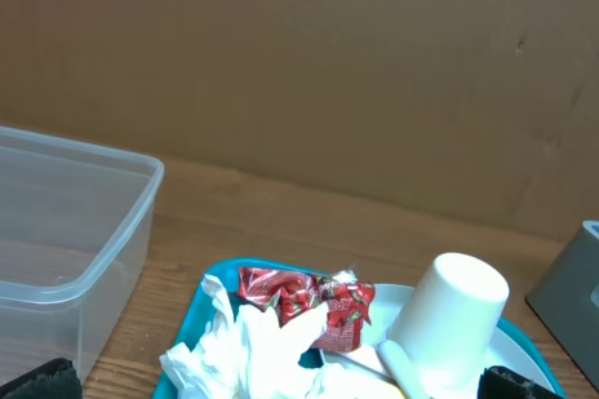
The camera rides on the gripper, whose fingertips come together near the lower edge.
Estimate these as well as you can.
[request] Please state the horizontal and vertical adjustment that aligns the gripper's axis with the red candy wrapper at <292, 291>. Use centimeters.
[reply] right 1.0 centimeters and down 11.8 centimeters
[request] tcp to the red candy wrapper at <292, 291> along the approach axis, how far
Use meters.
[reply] 0.212 meters
